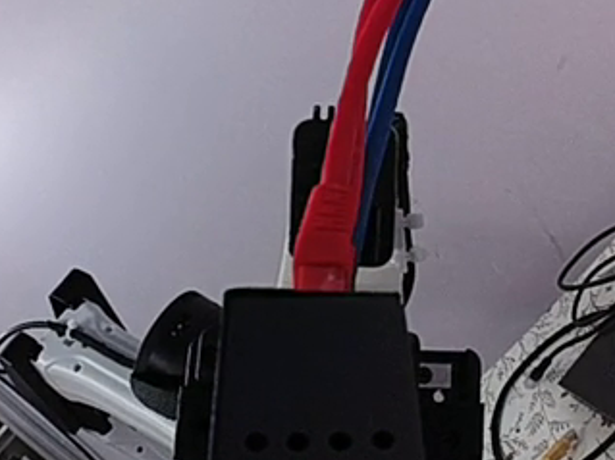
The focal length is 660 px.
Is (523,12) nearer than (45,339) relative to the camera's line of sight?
No

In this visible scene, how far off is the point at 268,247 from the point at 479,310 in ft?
0.89

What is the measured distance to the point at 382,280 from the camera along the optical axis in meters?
0.22

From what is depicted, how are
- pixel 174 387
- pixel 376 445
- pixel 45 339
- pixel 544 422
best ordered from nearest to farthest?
pixel 376 445
pixel 174 387
pixel 45 339
pixel 544 422

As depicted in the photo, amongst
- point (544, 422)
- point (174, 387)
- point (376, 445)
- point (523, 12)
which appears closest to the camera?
point (376, 445)

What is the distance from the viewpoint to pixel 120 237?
0.79 meters

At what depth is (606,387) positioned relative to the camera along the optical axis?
501 mm

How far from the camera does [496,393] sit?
703 millimetres

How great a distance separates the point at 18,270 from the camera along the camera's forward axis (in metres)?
0.81

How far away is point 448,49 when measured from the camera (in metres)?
0.73

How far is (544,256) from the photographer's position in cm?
77.7

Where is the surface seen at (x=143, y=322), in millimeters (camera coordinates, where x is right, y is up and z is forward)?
(-209, -119, 817)

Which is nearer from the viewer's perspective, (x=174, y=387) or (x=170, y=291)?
(x=174, y=387)

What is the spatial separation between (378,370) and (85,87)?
742 millimetres

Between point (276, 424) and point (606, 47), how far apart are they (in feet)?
2.53

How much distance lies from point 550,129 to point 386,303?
712mm

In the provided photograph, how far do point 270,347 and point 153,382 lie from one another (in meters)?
0.22

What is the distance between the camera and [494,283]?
31.00 inches

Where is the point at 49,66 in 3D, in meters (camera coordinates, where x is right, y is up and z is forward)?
(-0.318, 0.199, 0.748)

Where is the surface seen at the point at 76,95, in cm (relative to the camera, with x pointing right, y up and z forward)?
(-28.2, 16.3, 75.6)

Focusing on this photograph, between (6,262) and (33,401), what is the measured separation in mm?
421

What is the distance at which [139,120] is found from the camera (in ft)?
2.50
